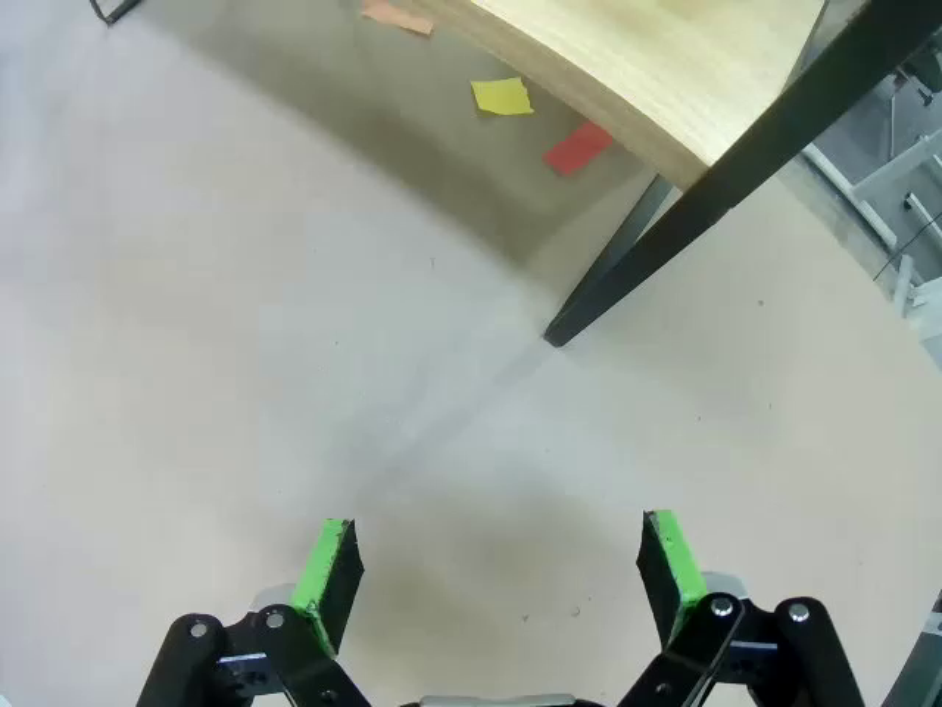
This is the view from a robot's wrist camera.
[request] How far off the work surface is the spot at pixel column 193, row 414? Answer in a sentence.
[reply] Its height is 0 mm.
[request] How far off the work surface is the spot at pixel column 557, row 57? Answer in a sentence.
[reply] Its height is 158 mm.
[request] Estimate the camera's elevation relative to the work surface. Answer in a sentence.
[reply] The camera is at 254 mm.
